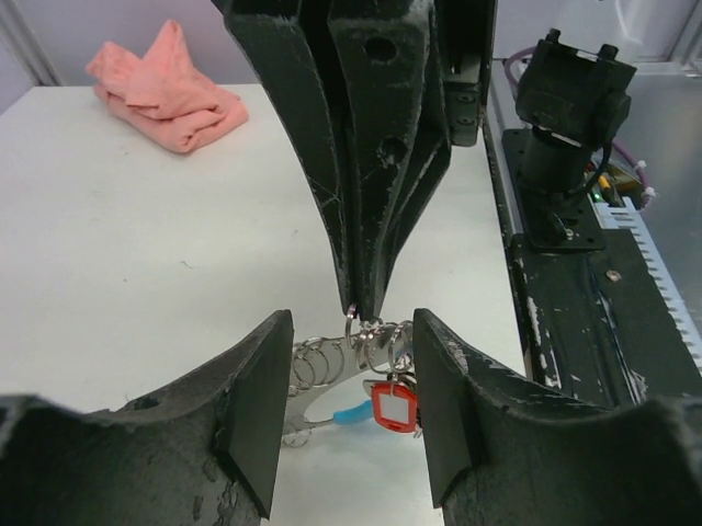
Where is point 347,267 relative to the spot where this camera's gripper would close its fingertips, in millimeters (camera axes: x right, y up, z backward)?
(-2, 17, -9)

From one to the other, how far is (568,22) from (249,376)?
39.4 cm

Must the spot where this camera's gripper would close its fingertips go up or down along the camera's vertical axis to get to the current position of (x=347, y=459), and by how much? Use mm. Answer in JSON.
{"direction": "down", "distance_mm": 116}

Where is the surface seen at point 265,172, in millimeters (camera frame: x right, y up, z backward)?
(-109, 106, -507)

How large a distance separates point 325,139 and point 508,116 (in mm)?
502

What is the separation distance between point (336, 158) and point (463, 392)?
80mm

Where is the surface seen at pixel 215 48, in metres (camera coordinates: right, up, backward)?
(-0.224, 0.337, -0.669)

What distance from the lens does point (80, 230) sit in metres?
0.46

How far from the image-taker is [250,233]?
44.0 centimetres

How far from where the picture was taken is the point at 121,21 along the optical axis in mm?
654

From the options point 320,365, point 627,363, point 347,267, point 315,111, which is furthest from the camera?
point 627,363

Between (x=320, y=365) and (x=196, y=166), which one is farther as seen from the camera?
(x=196, y=166)

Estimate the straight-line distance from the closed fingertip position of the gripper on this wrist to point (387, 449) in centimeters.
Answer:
18.4

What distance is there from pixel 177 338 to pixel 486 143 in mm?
413

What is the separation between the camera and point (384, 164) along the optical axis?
0.13 m

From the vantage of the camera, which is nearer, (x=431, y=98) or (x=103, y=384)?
(x=431, y=98)

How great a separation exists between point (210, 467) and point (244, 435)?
0.061 ft

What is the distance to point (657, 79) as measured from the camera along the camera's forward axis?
1.969ft

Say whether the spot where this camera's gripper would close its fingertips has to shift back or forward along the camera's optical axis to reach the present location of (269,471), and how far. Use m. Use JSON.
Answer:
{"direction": "back", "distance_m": 0.044}

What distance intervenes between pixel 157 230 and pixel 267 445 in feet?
1.33

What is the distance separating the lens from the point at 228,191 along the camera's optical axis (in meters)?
0.49

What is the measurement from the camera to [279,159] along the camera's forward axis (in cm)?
52.3

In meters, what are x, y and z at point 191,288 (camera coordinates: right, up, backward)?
(-0.155, -0.025, -0.398)

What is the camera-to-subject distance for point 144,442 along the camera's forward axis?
0.148 ft

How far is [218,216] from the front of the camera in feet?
1.51

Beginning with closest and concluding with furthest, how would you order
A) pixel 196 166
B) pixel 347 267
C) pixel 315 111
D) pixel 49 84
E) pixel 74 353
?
1. pixel 315 111
2. pixel 347 267
3. pixel 74 353
4. pixel 196 166
5. pixel 49 84

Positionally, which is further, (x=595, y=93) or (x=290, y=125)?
(x=595, y=93)
